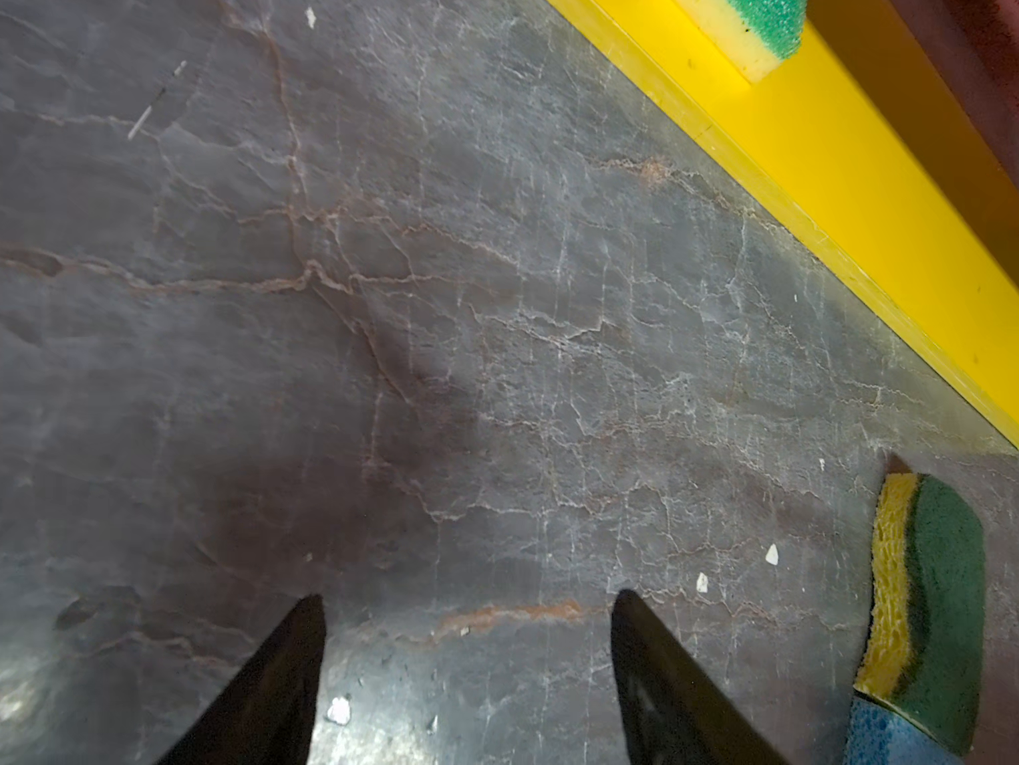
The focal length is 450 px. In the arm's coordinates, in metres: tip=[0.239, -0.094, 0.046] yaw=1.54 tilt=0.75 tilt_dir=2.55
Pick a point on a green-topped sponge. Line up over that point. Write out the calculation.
Green-topped sponge: pixel (742, 0)
Where the gripper would land: (401, 570)
Offset right in the picture ≈ 0.133 m
Offset up in the picture ≈ 0.202 m
Picture right, in the arm's axes = (cos(yaw), sin(yaw)) = (cos(1.54), sin(1.54)) = (0.031, 1.000)
Picture up, in the arm's axes = (-sin(yaw), cos(yaw)) = (-1.000, 0.031)
Move = offset right × picture right + offset up × picture up = 0.133 × (0.031, 1.000) + 0.202 × (-1.000, 0.031) = (-0.198, 0.139) m
New position = tip + move = (0.239, -0.094) + (-0.198, 0.139) = (0.041, 0.045) m
Distance to move = √((-0.198)² + 0.139²) = 0.242 m
Lined up before moving (within 0.02 m)? 0.242 ≥ 0.02, so no
